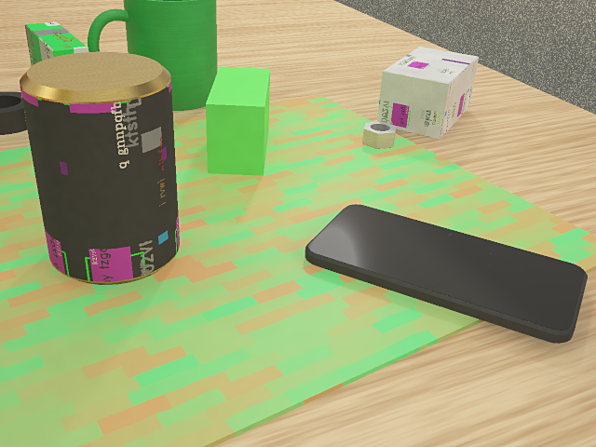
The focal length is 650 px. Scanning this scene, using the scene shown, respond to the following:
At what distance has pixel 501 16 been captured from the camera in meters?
0.901

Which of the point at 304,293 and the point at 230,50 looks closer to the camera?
the point at 304,293

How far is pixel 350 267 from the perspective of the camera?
1.218ft

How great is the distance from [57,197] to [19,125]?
24.4 centimetres

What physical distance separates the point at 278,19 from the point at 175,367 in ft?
2.396

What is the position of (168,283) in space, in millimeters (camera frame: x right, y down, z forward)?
(-72, 33, 362)

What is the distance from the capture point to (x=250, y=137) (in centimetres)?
47.0

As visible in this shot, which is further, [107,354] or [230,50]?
[230,50]

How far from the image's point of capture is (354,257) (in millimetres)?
379

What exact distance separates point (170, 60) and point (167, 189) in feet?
0.860

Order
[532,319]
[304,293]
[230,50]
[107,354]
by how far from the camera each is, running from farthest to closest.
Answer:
[230,50] > [304,293] > [532,319] > [107,354]

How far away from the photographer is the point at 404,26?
3.640ft

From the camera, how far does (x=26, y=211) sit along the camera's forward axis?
1.390 feet

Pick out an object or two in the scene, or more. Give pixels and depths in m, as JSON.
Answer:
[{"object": "phone", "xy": [453, 271], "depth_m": 0.371}, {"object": "box", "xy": [426, 91], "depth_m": 0.549}, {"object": "nut", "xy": [379, 135], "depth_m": 0.533}]

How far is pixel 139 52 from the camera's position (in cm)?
58.2

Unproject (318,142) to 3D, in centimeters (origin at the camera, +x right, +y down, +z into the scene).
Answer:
(1.7, -6.7, 54.4)

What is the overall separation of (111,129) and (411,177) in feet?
0.831

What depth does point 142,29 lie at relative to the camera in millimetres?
569
